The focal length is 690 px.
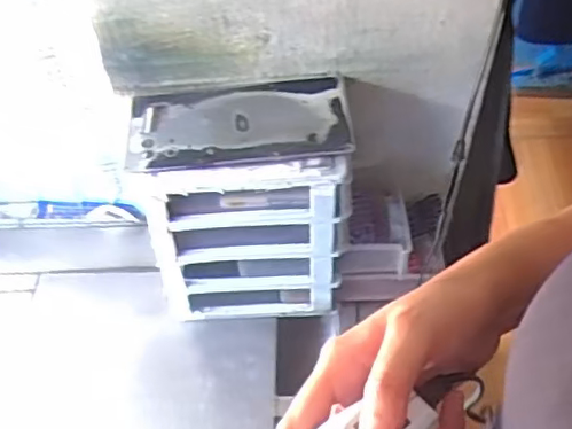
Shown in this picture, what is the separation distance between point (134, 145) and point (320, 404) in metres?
0.477

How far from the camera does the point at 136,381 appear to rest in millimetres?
849

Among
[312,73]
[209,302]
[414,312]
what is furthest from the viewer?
[209,302]

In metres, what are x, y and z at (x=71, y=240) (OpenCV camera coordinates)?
(-0.316, 0.038, 1.008)

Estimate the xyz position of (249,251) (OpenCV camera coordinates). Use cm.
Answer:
(-4.2, 4.3, 79.0)

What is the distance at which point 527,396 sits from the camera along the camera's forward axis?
0.235 meters

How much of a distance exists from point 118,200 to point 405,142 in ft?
1.352

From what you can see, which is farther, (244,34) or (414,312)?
(244,34)

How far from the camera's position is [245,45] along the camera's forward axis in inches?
29.63

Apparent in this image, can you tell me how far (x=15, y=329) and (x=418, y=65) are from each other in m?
0.619

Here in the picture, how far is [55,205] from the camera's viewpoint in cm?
99.9

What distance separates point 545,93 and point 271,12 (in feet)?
4.816

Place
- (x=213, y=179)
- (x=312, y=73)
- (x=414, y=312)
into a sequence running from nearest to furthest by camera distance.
1. (x=414, y=312)
2. (x=213, y=179)
3. (x=312, y=73)

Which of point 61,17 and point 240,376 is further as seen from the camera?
point 240,376

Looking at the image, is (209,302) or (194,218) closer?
(194,218)

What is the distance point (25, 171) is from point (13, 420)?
336 mm

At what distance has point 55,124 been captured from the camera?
0.892 metres

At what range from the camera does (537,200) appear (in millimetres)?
1732

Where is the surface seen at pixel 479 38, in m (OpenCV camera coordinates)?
(0.209, -0.190, 0.754)

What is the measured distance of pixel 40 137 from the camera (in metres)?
0.912

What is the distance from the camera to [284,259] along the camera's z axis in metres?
0.803

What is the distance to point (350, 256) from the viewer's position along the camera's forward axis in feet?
2.676

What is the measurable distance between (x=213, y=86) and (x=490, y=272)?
50.6cm
